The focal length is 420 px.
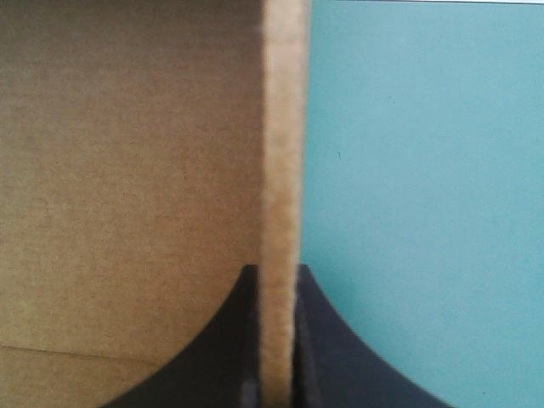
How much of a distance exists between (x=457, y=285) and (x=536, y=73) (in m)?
0.245

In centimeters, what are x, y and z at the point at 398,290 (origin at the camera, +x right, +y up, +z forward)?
(12.1, -10.1, 40.2)

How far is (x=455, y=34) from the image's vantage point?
490mm

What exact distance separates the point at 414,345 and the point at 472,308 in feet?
0.205

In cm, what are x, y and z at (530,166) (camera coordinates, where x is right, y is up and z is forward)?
(25.6, 1.8, 41.8)

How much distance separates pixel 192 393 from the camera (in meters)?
0.062

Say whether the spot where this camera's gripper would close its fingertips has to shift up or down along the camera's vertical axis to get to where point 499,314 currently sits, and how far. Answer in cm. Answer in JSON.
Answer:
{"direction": "down", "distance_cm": 8.4}

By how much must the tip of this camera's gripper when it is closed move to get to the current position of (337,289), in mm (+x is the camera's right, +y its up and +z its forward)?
(64, -72, 292)

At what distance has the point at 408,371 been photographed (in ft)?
1.235

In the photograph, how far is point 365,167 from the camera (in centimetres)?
45.4

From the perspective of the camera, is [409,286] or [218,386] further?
[409,286]

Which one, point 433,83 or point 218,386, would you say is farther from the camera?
point 433,83

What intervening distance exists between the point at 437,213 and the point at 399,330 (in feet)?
0.391

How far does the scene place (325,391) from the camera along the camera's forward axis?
6.3cm

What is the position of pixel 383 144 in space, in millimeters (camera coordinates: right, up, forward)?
(123, 43, 459)

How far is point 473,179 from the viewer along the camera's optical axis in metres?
0.425

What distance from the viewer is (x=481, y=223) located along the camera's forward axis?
40.8 centimetres

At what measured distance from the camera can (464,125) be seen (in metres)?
0.447

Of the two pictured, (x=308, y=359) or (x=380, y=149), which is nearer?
(x=308, y=359)

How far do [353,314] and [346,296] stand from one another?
1.8cm

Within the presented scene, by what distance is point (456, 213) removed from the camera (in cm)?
41.7

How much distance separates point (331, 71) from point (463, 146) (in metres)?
0.174

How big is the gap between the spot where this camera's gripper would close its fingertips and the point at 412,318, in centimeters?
31.2

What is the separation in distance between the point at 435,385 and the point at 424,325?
49 mm

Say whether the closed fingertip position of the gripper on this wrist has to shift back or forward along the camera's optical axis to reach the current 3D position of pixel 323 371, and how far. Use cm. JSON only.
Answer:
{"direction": "back", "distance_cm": 5.3}
